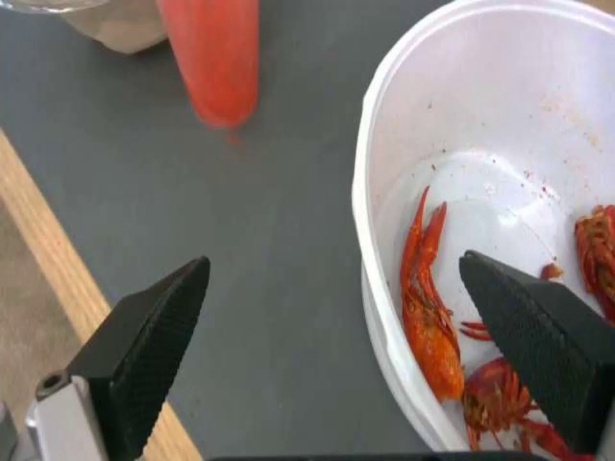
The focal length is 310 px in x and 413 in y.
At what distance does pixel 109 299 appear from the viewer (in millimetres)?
196

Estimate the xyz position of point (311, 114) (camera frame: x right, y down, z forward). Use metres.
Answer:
(0.002, -0.074, 0.262)

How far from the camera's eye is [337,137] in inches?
10.06

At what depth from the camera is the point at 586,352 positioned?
0.229ft

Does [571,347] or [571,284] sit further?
[571,284]

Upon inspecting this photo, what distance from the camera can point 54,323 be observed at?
192 mm

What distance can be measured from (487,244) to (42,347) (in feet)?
0.994

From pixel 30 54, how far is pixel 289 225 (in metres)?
0.246

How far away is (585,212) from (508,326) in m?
0.209

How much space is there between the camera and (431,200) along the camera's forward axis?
24.1 cm

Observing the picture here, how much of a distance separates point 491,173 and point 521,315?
0.196 m

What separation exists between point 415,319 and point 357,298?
39mm

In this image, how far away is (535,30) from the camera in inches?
7.88

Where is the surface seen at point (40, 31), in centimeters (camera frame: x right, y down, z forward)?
(-23.3, -13.1, 26.7)

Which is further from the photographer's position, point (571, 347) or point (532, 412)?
point (532, 412)

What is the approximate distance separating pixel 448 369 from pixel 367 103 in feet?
0.398

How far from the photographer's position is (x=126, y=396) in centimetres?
7.4

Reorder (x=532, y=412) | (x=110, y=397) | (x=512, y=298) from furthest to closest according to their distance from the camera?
(x=532, y=412) > (x=512, y=298) > (x=110, y=397)

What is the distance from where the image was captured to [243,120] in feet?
0.824

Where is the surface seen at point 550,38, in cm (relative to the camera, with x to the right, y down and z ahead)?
(15.8, -9.5, 20.2)

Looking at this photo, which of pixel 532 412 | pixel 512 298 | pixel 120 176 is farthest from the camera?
pixel 120 176

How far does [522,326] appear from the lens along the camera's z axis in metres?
0.090

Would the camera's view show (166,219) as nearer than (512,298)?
No
